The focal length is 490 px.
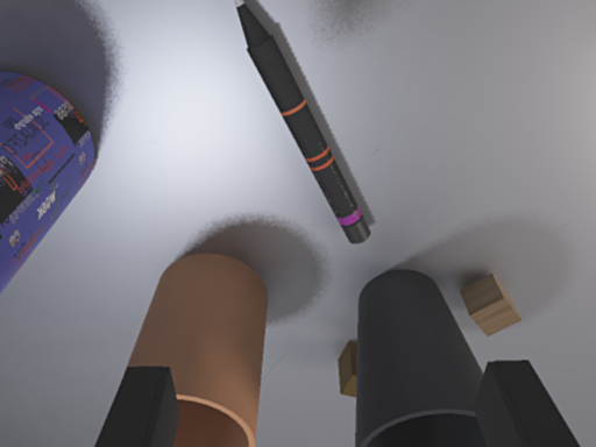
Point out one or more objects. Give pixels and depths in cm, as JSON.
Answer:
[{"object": "block", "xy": [489, 305], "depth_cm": 30.0}, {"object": "mug", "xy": [208, 347], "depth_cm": 24.8}, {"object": "marker", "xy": [302, 123], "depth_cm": 24.6}, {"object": "cup", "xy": [413, 367], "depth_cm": 24.0}]

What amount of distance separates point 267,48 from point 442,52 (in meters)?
0.09

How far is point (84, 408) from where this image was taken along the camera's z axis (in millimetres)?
398

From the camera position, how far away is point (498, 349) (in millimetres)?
355

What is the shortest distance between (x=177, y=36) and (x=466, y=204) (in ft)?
0.60

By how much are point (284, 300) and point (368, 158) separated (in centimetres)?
11.6

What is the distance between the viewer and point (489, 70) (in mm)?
244

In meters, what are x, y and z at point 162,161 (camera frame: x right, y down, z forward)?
(-0.076, -0.035, 0.274)

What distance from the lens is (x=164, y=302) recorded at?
0.28m

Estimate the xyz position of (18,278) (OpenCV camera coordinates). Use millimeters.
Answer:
(-184, 36, 323)

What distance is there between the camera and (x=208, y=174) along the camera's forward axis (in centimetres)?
27.8

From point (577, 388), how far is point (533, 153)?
0.709 feet

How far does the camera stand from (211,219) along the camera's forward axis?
0.968 feet

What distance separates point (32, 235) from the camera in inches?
8.11

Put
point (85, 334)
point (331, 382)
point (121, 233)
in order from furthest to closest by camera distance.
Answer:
point (331, 382) → point (85, 334) → point (121, 233)

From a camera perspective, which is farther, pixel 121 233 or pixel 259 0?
pixel 121 233

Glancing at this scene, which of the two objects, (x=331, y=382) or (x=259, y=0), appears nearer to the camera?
(x=259, y=0)

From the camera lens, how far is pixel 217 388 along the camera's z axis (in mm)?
232
